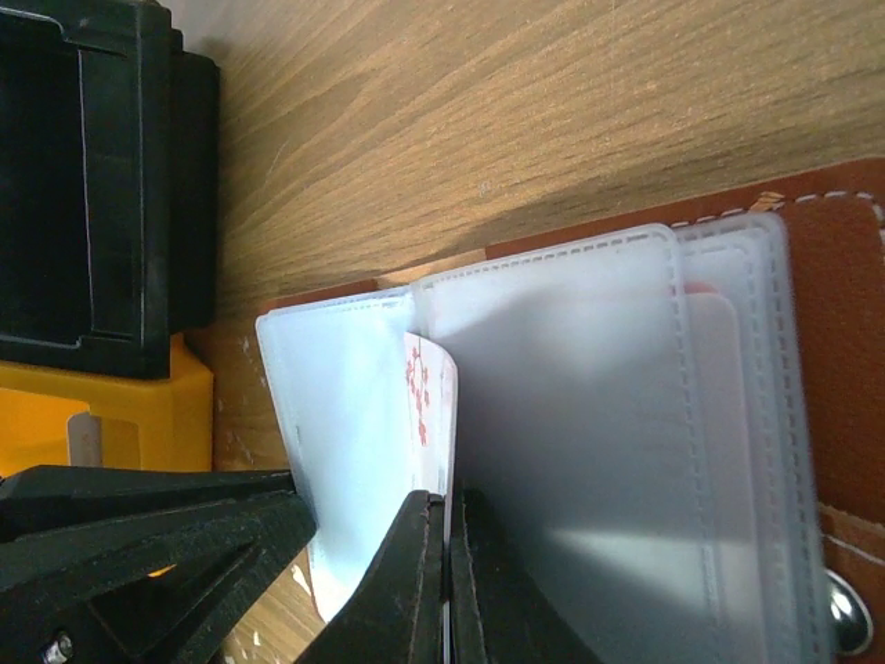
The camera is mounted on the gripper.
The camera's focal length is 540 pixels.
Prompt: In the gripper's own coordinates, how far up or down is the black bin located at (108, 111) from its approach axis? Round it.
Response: 6cm up.

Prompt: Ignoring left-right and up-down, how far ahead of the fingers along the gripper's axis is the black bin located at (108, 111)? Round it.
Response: 10cm.

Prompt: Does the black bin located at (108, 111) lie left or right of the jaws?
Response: Left.

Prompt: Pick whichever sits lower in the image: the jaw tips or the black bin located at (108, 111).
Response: The jaw tips.

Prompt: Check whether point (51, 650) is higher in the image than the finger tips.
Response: No.

